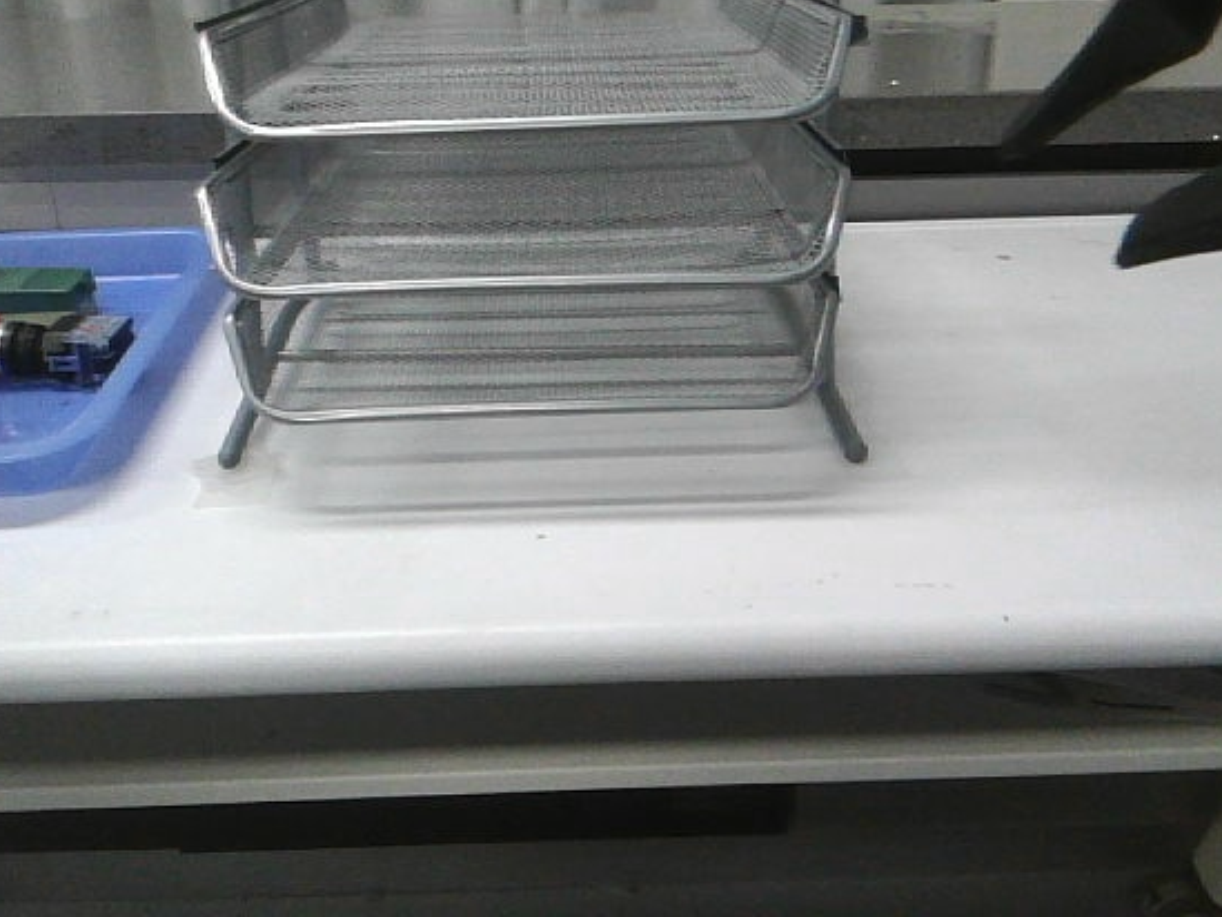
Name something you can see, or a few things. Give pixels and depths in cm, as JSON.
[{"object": "blue plastic tray", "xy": [30, 441], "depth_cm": 53.7}]
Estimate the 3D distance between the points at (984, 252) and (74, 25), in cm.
117.1
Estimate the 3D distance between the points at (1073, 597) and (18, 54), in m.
1.433
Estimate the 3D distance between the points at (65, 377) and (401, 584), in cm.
26.5
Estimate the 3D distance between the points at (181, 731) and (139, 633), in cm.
21.8
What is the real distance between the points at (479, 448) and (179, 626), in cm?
16.7
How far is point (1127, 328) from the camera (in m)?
0.635
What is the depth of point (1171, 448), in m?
0.501
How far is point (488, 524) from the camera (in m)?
0.458
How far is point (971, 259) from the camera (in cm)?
75.6
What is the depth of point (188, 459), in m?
0.515
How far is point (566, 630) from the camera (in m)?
0.392
